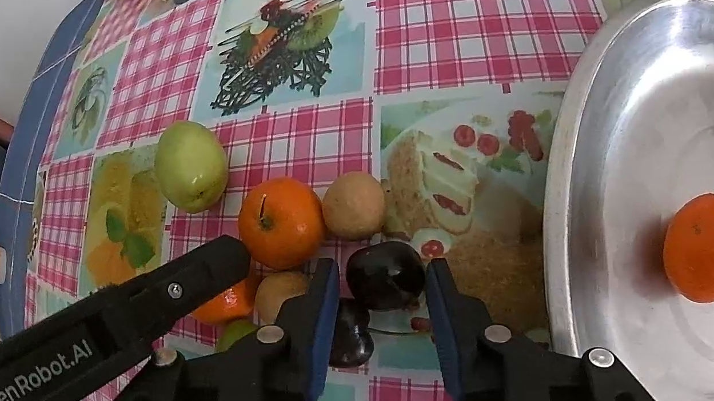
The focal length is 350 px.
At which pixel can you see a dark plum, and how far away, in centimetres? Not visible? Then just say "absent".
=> (386, 276), 11.7 cm
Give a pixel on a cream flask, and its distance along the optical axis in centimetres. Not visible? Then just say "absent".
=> absent
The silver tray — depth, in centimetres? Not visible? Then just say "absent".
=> 11.7 cm
